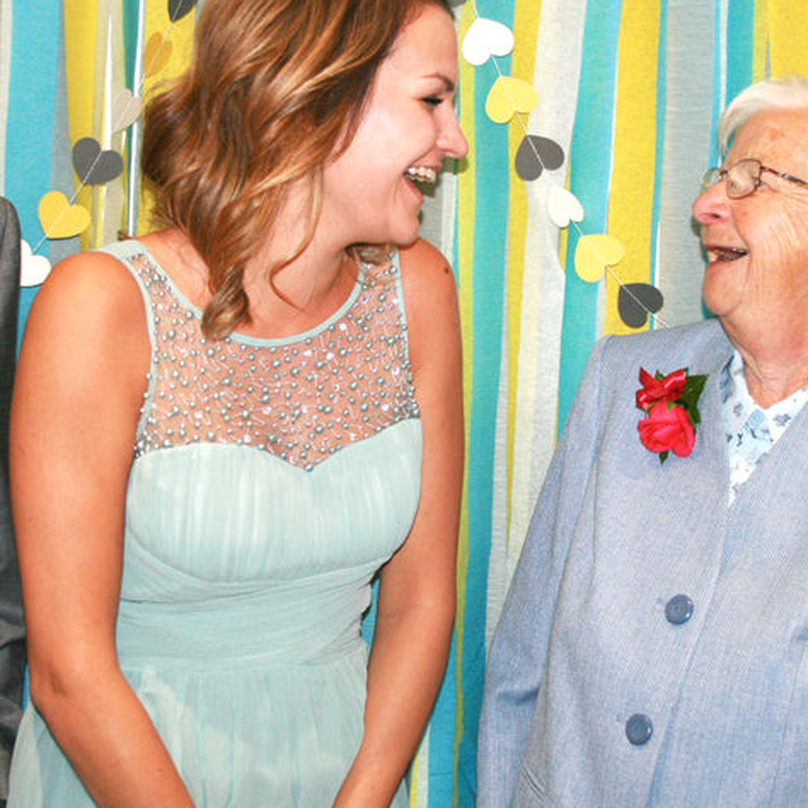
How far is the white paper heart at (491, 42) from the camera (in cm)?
222.3
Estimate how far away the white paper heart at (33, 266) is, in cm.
226.8
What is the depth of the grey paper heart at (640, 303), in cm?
226.4
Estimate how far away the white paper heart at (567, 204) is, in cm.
224.4
